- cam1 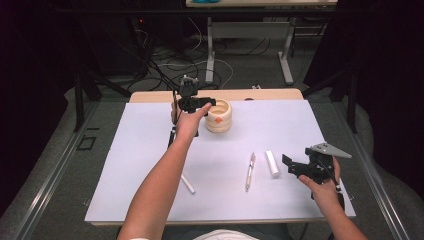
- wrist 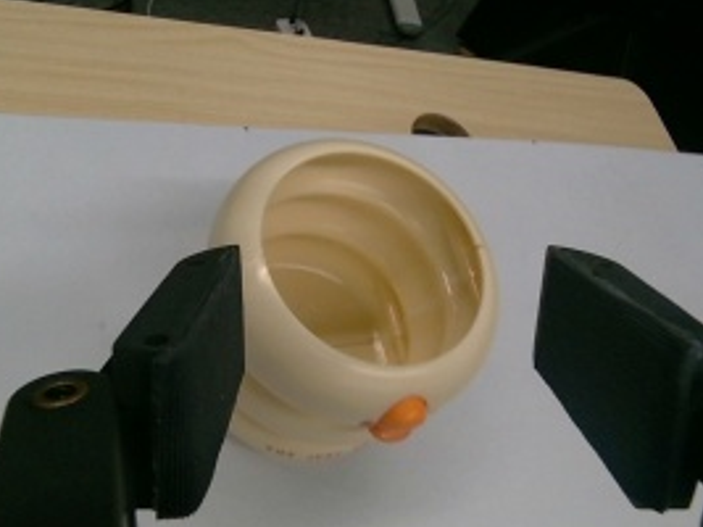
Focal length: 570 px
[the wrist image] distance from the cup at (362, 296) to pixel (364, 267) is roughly 20 mm
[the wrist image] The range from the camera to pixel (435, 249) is 219 mm.
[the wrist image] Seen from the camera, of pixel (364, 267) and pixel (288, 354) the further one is pixel (364, 267).
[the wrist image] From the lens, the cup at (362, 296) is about 268 mm away.
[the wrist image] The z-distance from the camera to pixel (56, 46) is 314 mm.
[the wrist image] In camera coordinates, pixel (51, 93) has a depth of 300 mm.
